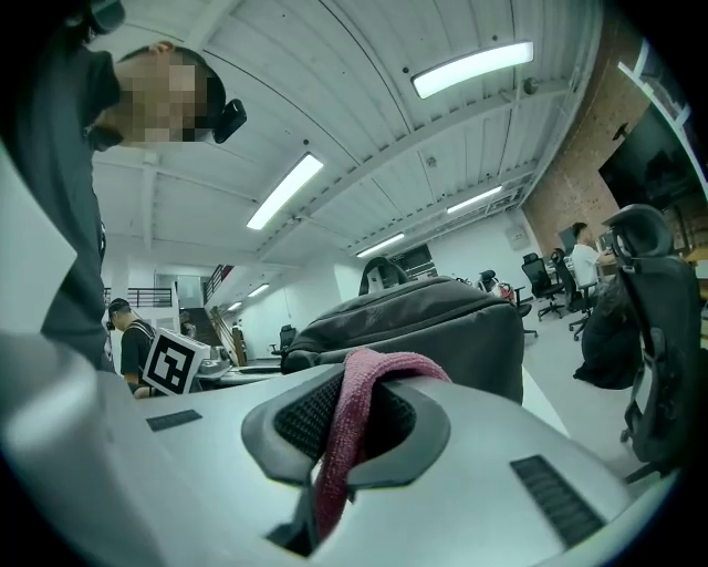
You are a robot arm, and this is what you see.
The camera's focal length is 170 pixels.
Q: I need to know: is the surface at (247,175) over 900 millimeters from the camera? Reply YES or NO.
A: YES.
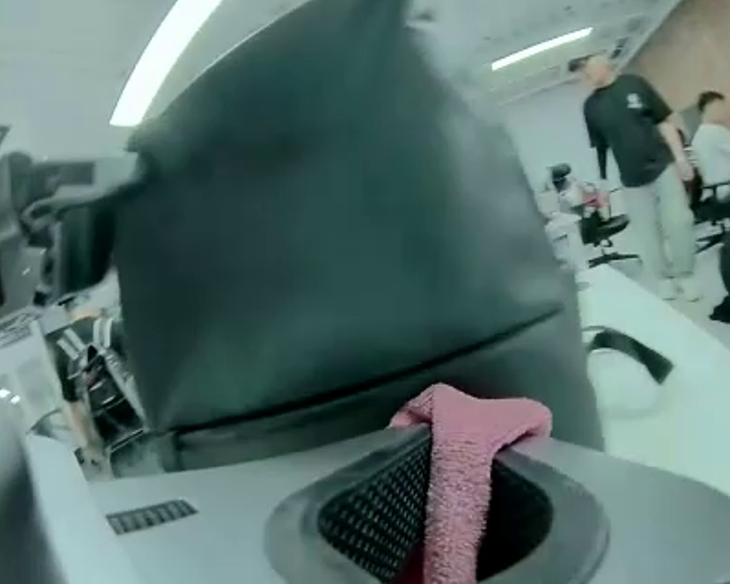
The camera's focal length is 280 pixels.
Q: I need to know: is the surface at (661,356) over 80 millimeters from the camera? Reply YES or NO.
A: YES.
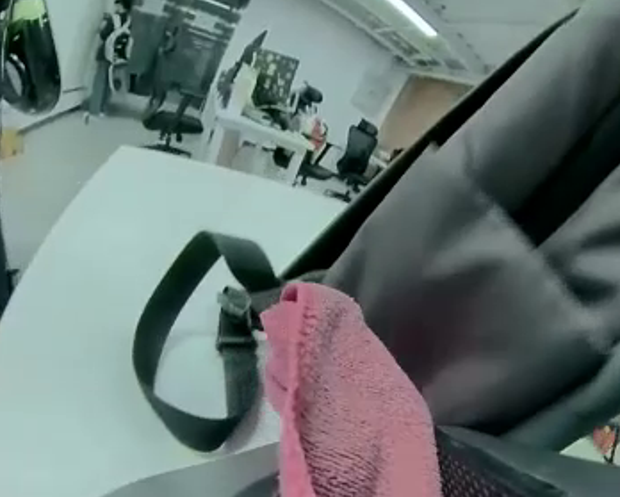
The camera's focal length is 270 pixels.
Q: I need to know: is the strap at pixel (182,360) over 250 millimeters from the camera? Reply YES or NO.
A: NO.
